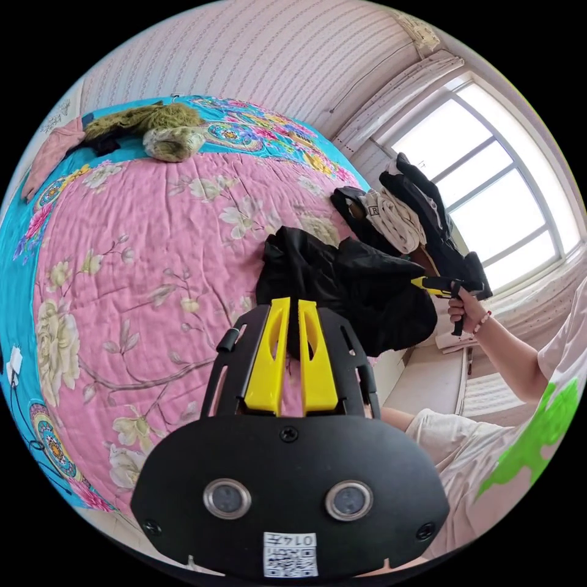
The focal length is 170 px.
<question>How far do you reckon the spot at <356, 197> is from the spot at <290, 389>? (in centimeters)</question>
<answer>About 68.6 cm.</answer>
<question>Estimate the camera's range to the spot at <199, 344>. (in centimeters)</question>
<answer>Close to 22.2 cm.</answer>
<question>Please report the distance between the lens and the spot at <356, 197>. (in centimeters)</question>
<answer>Roughly 58.6 cm.</answer>
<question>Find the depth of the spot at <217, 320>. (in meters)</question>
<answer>About 0.250 m.</answer>
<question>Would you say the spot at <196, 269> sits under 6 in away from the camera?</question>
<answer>no</answer>
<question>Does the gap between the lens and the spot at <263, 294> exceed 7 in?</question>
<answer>yes</answer>
